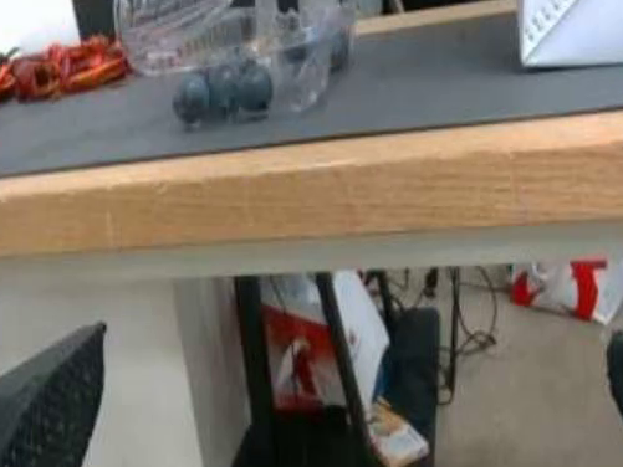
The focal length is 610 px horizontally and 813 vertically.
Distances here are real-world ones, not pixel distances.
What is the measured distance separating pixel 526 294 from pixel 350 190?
181.0cm

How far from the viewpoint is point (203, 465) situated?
1177mm

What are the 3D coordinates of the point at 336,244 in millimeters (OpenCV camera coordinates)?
(9, 4, 234)

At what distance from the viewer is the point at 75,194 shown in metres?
0.251

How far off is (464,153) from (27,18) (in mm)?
918

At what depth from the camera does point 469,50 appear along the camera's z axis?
1.327 ft

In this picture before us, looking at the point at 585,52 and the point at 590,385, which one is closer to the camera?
the point at 585,52

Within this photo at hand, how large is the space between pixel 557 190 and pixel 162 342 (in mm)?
1009

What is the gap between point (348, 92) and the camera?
334mm

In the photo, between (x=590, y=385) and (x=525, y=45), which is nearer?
(x=525, y=45)

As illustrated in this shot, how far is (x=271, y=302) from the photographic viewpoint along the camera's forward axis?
4.557 feet

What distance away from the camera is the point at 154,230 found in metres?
0.245

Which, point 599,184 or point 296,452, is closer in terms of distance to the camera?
point 599,184

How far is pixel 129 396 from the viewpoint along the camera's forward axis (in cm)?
117.8

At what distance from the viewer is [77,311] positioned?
114.7 cm

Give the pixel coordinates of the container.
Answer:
(250, 54)

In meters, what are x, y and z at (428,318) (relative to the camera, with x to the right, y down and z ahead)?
(0.331, 0.184, 1.714)

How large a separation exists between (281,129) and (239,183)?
2.07 inches
